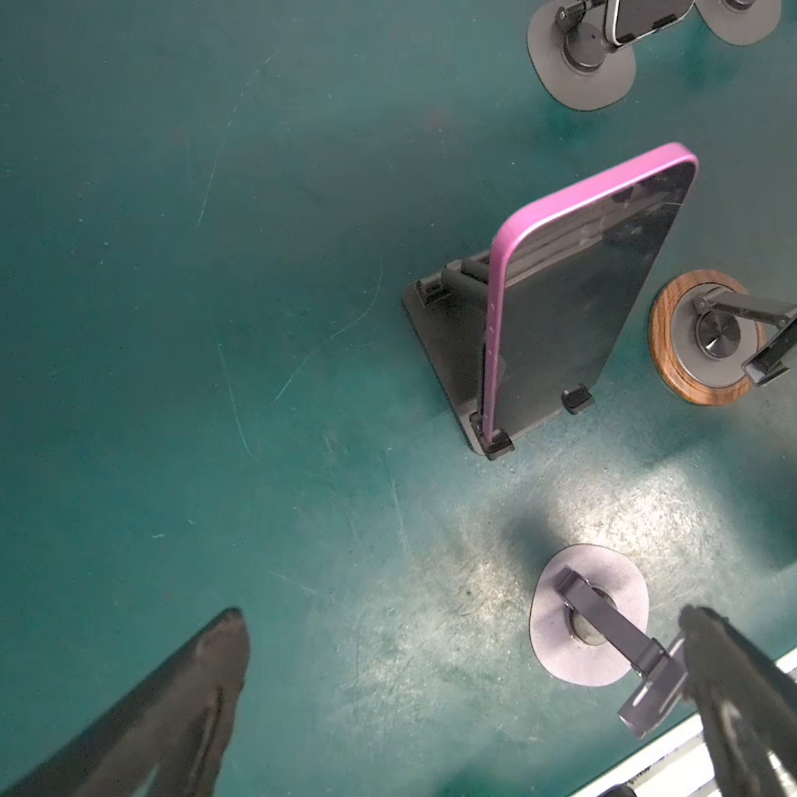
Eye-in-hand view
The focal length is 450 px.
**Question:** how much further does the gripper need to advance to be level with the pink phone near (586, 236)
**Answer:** Roughly 7.9cm ahead of the tips.

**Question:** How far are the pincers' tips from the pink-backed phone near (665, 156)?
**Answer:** I'd put it at 13.5cm.

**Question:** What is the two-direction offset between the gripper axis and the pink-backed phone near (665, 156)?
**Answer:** The in-plane displacement from the gripper axis to the pink-backed phone near (665, 156) amounts to 6.1cm to the right and 8.5cm up.

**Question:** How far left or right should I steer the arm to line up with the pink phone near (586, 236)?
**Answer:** For the pink phone near (586, 236): 3.9cm to the right.

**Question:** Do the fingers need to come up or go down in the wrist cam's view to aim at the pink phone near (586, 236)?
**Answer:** Move up in the image.

